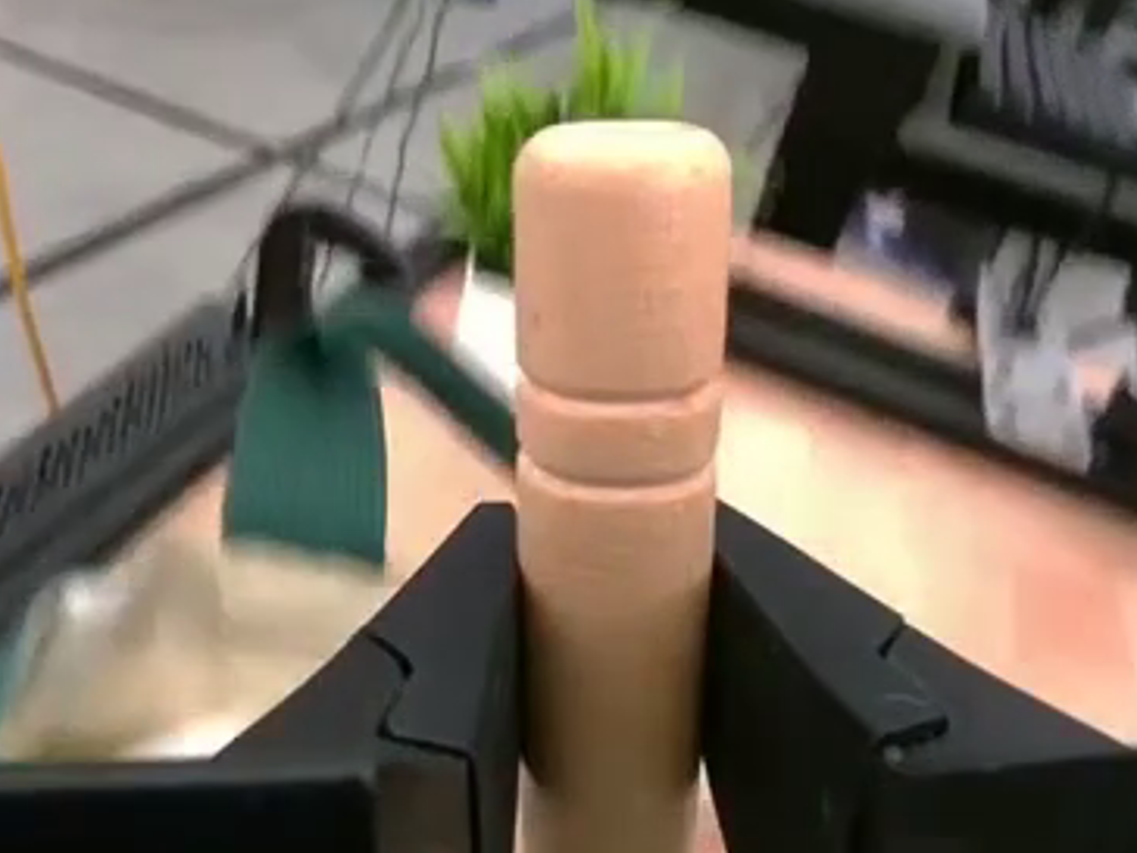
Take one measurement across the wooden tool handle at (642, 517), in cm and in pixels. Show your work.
Actual size ~ 1.7 cm
Endpoints: (513, 517), (713, 517)
Size in pixels = 713 - 513 = 200 px
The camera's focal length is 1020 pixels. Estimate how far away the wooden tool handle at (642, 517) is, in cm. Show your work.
Distance from the camera = focal length * actual size / size in pixels = 1020 * 1.7 / 200 = 8.7 cm
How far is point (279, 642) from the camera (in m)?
0.144
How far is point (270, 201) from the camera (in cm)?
253.8
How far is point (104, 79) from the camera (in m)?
2.978
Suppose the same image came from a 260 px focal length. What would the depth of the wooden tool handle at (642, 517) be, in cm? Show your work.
Distance from the camera = focal length * actual size / size in pixels = 260 * 1.7 / 200 = 2.2 cm
